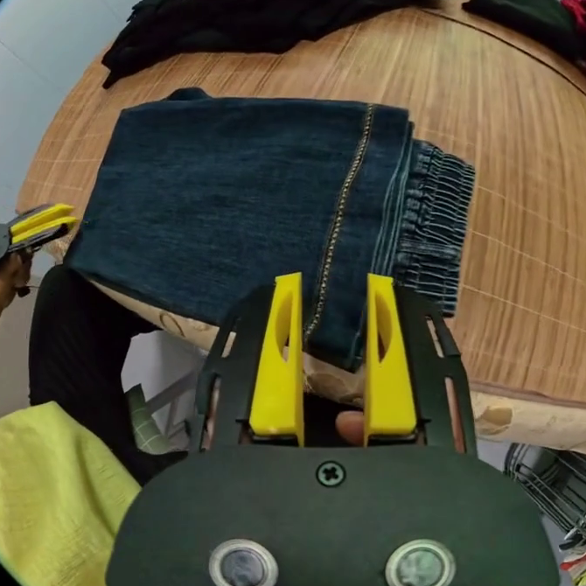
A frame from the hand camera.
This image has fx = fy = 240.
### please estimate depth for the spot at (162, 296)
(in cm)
28.3 cm from the camera.

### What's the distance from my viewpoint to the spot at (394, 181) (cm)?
That's 20.4 cm.

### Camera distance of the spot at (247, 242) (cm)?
The spot at (247, 242) sits about 26.0 cm away.

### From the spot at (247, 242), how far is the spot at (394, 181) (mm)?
Estimated: 165 mm.

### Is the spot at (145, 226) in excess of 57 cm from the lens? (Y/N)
N

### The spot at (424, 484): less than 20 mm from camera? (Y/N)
N

